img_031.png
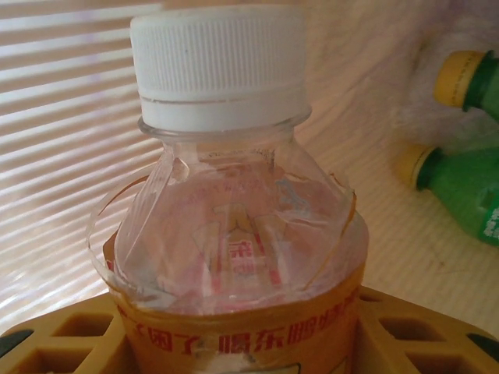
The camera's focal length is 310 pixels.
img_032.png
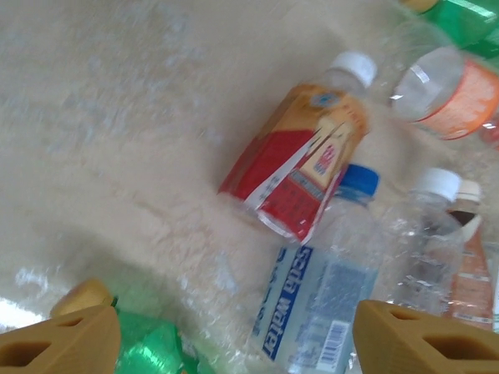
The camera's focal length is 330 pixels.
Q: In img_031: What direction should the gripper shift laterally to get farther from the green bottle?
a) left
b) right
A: a)
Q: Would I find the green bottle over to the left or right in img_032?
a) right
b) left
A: a)
